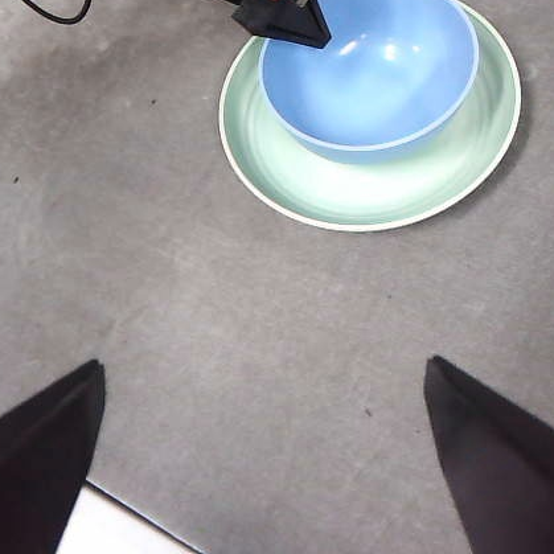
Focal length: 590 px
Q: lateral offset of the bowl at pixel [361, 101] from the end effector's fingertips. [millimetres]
right: 69 mm
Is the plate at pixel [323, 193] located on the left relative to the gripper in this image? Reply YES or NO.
NO
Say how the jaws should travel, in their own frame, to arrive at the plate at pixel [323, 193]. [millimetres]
right: 40 mm, down: 48 mm and forward: 281 mm
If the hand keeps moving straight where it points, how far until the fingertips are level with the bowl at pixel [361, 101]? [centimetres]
32.9 cm
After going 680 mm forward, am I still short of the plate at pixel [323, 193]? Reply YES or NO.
NO
